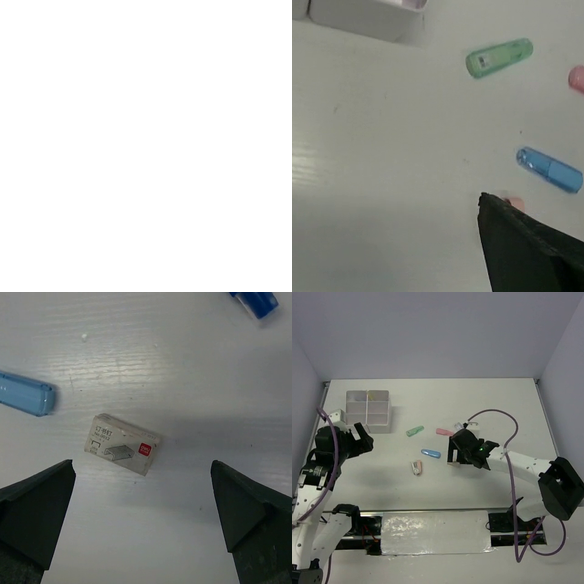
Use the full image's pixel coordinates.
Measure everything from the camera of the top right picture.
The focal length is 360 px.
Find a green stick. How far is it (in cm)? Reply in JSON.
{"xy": [499, 58], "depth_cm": 38.6}
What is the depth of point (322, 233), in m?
0.33
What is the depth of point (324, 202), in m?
0.33
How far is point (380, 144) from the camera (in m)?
0.35
